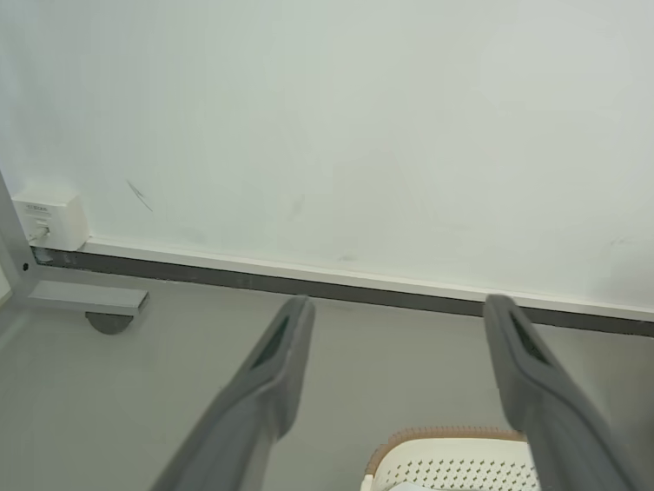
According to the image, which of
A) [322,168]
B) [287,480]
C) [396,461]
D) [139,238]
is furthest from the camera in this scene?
[139,238]

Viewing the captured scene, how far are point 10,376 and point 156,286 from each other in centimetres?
26.0

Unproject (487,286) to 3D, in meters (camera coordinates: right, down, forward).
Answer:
(0.313, 0.079, 0.790)

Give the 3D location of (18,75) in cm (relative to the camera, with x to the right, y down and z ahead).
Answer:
(-44.7, -24.7, 68.6)

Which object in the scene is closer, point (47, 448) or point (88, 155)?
point (47, 448)

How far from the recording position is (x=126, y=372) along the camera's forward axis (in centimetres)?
68.0

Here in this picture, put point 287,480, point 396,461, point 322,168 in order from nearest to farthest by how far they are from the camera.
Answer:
point 396,461 → point 287,480 → point 322,168

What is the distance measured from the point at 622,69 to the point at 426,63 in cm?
28.2

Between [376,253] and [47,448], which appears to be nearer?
[47,448]

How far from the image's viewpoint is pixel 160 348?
2.374 ft

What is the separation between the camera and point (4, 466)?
0.552 metres

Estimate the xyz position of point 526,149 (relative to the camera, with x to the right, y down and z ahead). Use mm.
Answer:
(314, -152, 642)

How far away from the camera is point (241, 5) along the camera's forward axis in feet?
1.961

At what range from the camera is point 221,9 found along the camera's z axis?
0.604 m

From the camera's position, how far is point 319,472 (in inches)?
21.86

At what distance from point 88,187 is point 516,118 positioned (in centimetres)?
70.8

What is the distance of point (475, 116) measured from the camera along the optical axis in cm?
62.9

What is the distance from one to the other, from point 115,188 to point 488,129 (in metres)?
0.620

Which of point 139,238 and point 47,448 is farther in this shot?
point 139,238

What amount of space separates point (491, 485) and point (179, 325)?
0.560m

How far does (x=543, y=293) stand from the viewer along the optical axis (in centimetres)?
78.5

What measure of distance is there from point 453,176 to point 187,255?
499mm

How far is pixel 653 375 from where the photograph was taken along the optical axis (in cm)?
71.1
